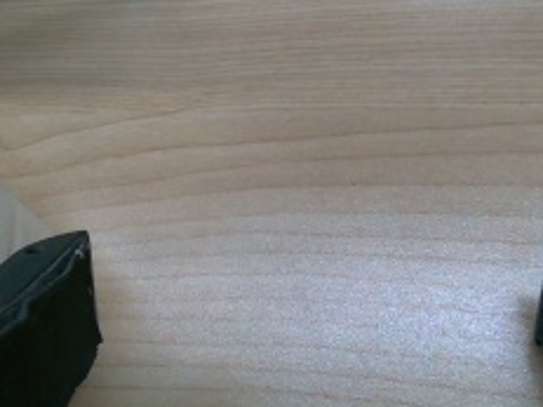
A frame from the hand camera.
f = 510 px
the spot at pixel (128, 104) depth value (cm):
16.6
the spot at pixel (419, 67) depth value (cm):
14.7
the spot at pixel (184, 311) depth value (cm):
12.6
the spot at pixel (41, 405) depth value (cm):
7.4
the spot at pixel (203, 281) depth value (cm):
12.9
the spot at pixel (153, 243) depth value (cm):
13.8
